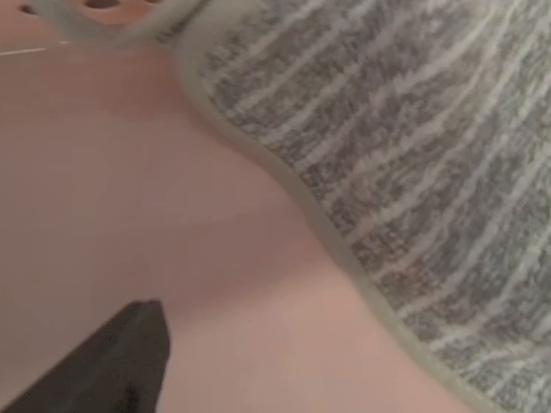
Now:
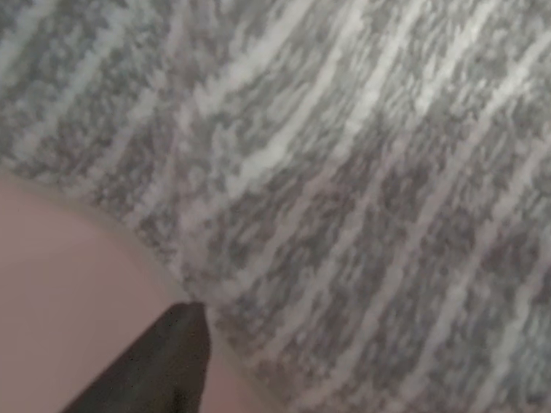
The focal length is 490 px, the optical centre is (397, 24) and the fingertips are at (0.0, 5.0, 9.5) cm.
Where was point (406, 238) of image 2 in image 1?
[502, 204]
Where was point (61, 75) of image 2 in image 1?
[290, 58]
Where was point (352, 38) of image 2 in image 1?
[489, 60]
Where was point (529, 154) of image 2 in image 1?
out of view
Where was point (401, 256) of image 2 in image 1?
[497, 216]
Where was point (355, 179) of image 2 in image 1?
[474, 156]
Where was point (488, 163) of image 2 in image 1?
out of view
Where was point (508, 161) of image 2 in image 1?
out of view
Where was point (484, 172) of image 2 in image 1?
out of view
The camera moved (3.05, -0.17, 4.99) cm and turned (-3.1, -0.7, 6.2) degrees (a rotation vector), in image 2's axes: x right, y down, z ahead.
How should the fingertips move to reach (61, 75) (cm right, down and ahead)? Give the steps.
Match in image 1: (290, 58)
Lens distortion: small
Corrected for the turn = (290, 58) rotated by (3.1, 0.7, -6.2) degrees = (299, 42)
Parallax in x = 299 - 61 = 238 px
Pixels from centre = 299 - 397 = -98 px
Depth = (focal length · move right - pixels from centre · move ahead) / parallax = (490 · 3.05 - (-98) · 4.99) / 238 = (1494.5 - (-489.02)) / 238 = 1983.52 / 238 = 8.3 cm
Right of the camera = (x - centre x) · depth / focal length = (61 - 397) · 8.3 / 490 = -5.7 cm
Down from the camera = (y - centre y) · depth / focal length = (75 - 24) · 8.3 / 490 = 0.9 cm
From the fingertips = (right, down, depth) - fingertips = (-5.7, 0.9, 8.3) - (0.0, 5.0, 9.5) = (-5.7, -4.1, -1.2) cm
Between the fingers? no
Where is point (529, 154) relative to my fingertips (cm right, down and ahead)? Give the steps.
Match in image 1: out of view, so can't triangulate
Depth ≈ 8.5 cm
Right of the camera ≈ 2.3 cm
Down from the camera ≈ 2.1 cm
From the fingertips = (right, down, depth) - fingertips = (2.3, 2.1, 8.5) - (0.0, 5.0, 9.5) = (2.3, -2.9, -1.0) cm
Between the fingers? no
